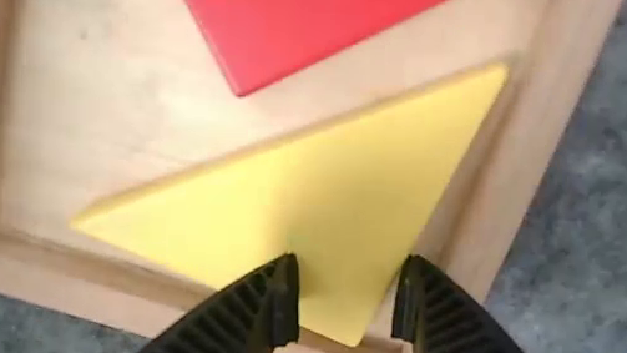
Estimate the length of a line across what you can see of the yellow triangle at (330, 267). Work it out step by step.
Actual size ~ 5.2 cm
Edge pixels: (285, 136), (357, 344)
Size in pixels = sqrt((357 - 285)**2 + (344 - 136)**2) = 220 px
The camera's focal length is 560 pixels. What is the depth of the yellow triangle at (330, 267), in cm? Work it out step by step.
Depth = focal length * actual size / size in pixels = 560 * 5.2 / 220 = 13.2 cm
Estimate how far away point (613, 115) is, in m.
0.116
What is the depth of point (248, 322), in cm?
10.2
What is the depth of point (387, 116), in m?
0.115
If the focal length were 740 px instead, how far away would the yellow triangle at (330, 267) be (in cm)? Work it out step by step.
Depth = focal length * actual size / size in pixels = 740 * 5.2 / 220 = 17.5 cm
